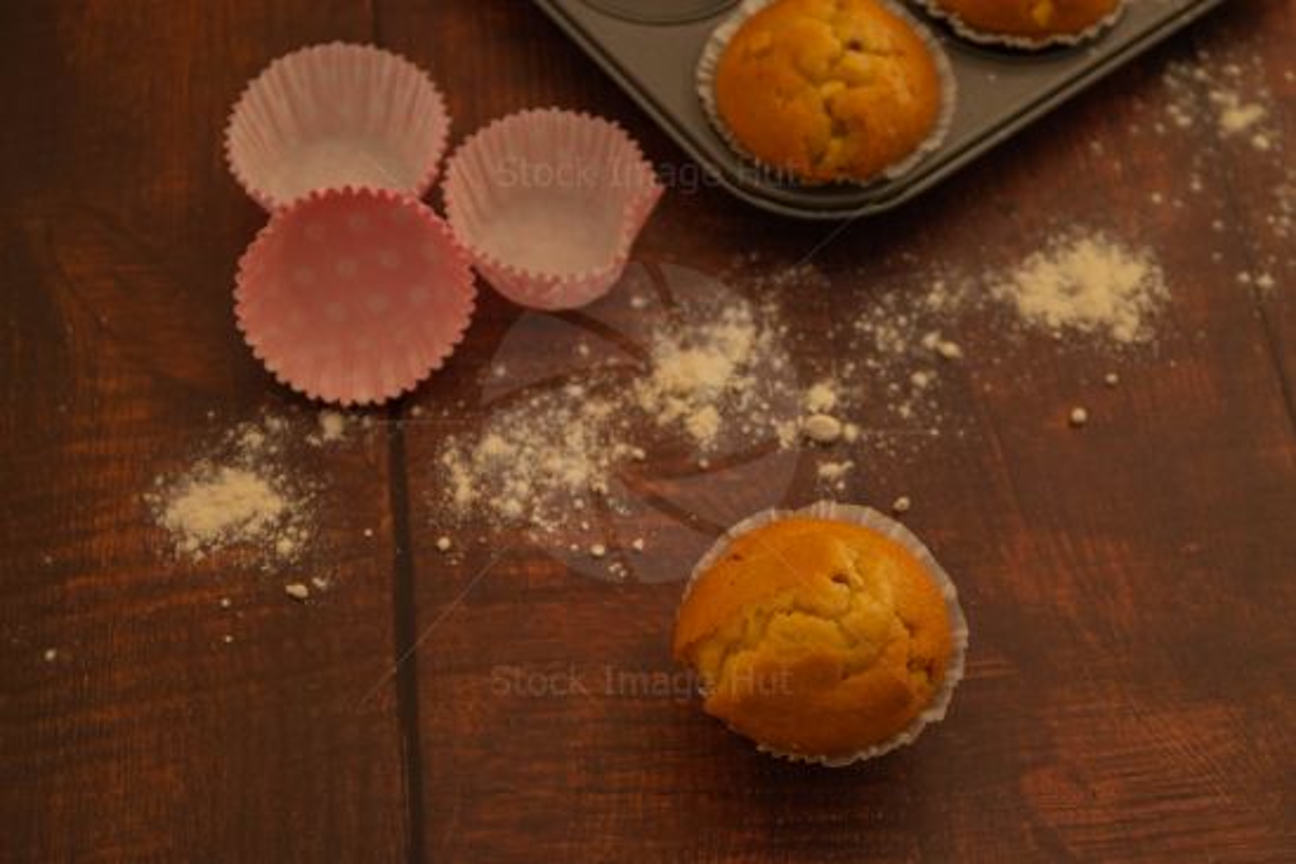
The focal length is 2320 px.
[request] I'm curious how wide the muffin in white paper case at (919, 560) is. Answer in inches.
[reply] Roughly 2.8in.
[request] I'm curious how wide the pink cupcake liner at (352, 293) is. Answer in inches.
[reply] Roughly 2.5in.
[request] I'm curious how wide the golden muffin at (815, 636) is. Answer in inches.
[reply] Roughly 2.6in.
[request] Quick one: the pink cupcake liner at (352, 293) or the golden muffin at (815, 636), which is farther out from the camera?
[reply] The pink cupcake liner.
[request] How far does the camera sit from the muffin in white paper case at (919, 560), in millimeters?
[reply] Roughly 579mm.
